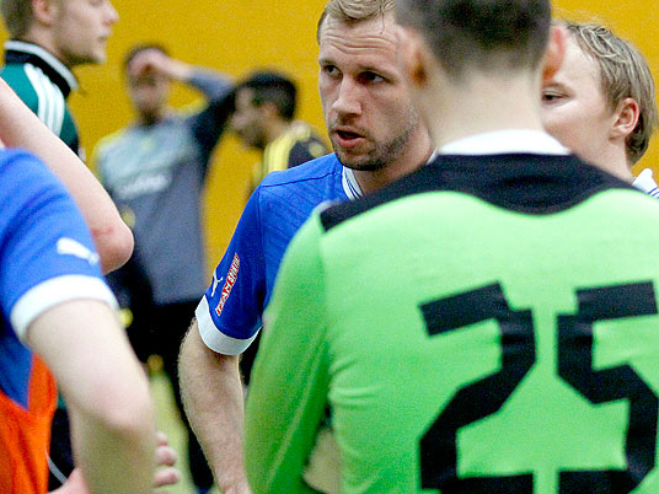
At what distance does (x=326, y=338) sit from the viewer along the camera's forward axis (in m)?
3.07

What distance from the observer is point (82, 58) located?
9.38 meters

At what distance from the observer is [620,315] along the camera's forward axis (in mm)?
3016

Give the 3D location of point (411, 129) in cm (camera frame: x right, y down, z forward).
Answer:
(16, -23, 514)

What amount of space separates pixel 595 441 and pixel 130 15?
60.0 feet

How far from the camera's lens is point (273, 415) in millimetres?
3245

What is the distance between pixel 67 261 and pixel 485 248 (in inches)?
18.9

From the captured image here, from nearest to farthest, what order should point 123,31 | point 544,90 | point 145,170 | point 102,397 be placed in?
point 102,397 < point 544,90 < point 145,170 < point 123,31

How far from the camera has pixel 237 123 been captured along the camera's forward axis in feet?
45.8

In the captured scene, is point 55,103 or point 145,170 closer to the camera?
point 55,103

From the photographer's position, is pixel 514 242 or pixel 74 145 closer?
pixel 514 242

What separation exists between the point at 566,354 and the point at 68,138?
19.5 ft

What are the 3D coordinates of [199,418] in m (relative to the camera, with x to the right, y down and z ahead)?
(-0.28, 0.36, 5.51)

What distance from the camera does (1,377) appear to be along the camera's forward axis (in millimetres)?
3106

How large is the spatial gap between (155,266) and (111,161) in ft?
3.27

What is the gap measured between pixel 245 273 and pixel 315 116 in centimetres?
1563

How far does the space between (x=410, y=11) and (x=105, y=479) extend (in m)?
0.70

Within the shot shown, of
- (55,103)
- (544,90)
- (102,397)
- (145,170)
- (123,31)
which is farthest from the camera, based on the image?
(123,31)

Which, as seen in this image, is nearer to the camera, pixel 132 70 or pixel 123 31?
pixel 132 70

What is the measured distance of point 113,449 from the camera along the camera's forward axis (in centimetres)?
299

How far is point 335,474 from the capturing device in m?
3.31

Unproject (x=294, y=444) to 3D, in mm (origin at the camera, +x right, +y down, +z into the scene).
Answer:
(-44, 248, 3256)

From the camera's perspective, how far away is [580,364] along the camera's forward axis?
299 centimetres
